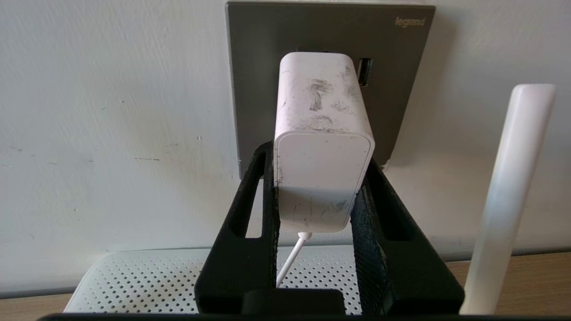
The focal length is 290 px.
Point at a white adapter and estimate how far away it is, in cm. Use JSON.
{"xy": [324, 141], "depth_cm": 9.0}
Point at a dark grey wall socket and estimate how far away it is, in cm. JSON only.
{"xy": [377, 32], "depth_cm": 12.5}
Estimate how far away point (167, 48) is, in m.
0.129
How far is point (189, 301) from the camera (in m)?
0.178
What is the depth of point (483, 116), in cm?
16.7
